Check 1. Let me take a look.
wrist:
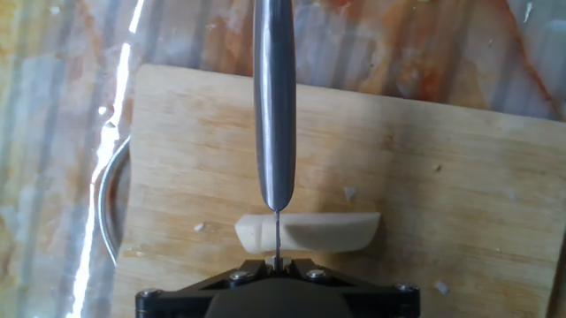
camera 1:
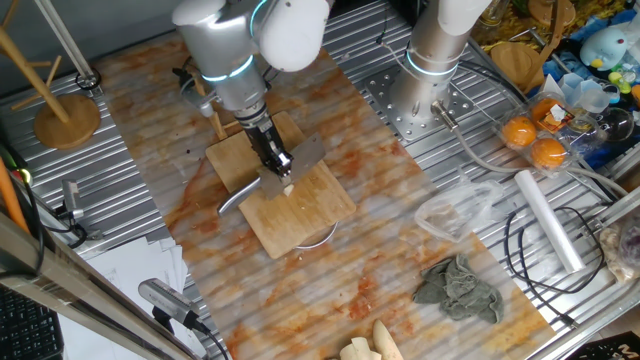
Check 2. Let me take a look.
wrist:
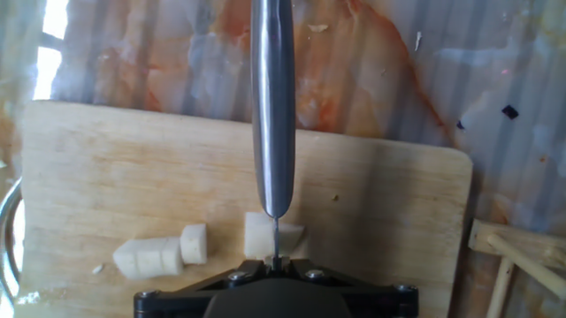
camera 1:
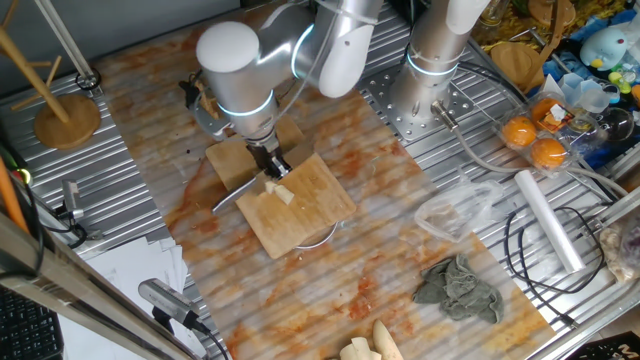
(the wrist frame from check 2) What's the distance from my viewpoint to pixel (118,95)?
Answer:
Roughly 31.3cm.
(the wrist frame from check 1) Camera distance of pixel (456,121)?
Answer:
Roughly 28.3cm.
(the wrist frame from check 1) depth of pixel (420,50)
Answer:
Roughly 30.1cm.
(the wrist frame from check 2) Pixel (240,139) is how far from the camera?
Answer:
Roughly 29.2cm.
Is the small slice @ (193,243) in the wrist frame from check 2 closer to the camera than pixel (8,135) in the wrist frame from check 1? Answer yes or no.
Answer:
Yes.
